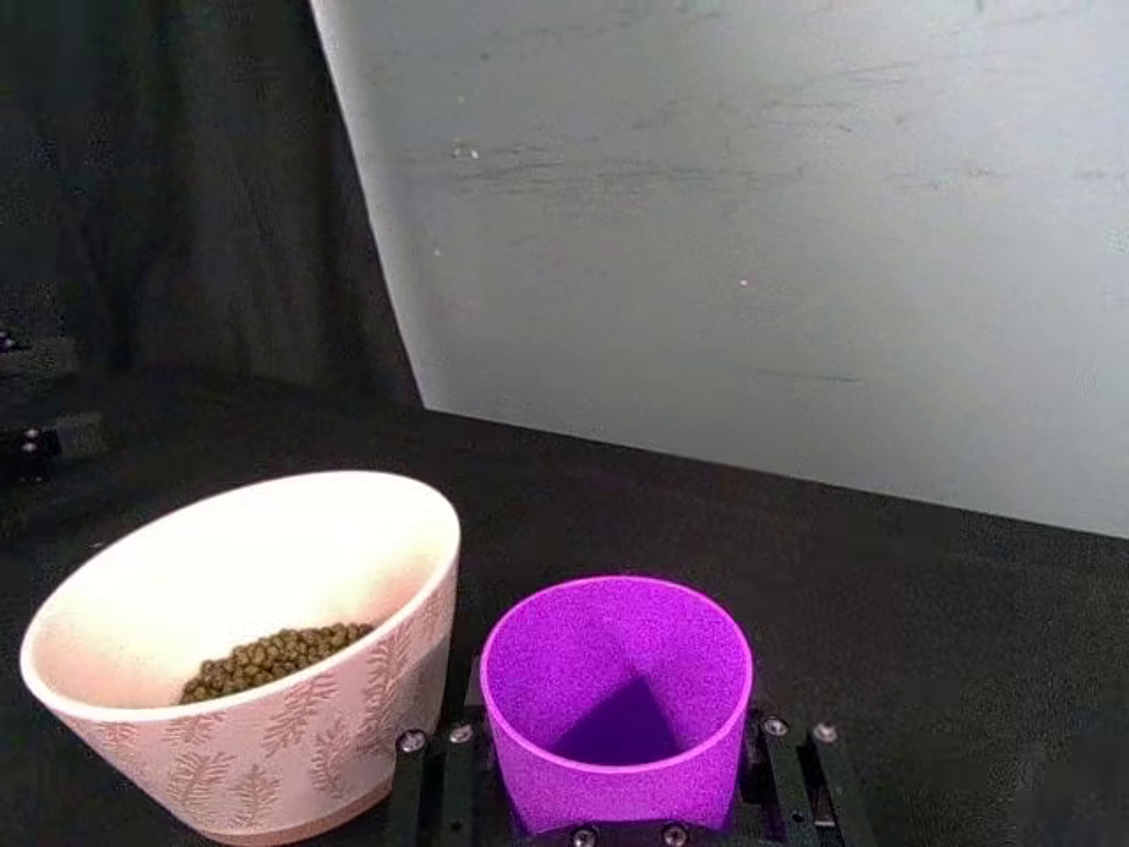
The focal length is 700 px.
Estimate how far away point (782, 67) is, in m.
0.593
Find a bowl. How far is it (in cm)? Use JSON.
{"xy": [265, 766], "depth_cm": 18.3}
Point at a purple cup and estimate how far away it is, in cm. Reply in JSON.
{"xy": [618, 678], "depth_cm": 16.2}
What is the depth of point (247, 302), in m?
0.885
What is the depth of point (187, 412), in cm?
62.2
